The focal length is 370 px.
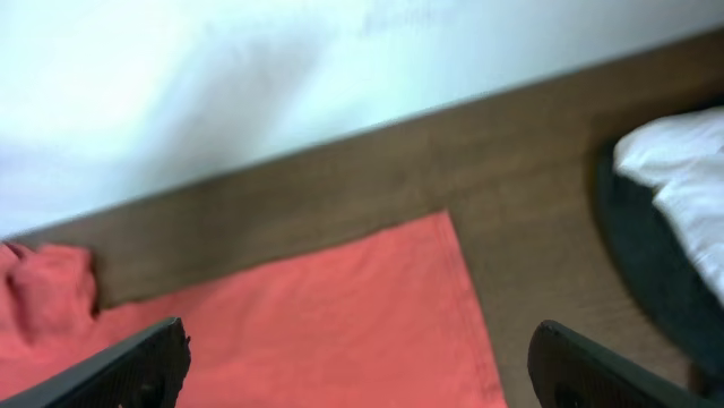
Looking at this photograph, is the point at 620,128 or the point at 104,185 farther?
the point at 104,185

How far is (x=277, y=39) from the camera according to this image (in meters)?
0.298

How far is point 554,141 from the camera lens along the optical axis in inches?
14.18

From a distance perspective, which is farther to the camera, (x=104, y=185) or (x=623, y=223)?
(x=104, y=185)

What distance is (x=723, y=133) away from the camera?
29.0cm

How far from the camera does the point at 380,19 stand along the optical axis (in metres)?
0.295

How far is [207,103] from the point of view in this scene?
352 millimetres

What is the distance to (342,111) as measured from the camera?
1.286 ft

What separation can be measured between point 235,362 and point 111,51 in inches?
11.69

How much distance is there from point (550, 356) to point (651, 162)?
0.990 feet

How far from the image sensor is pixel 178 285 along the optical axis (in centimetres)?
41.6

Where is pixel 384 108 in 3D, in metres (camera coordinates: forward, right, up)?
(0.398, 0.027, 0.102)

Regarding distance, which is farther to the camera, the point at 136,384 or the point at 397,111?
the point at 397,111

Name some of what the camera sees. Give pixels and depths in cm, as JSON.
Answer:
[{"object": "white fabric garment", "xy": [679, 183], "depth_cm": 29.5}]

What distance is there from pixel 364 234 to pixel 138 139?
0.257 m

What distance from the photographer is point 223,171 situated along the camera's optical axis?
0.458m

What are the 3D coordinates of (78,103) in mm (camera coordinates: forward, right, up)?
(326, -251, 89)

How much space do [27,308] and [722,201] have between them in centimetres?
73.9
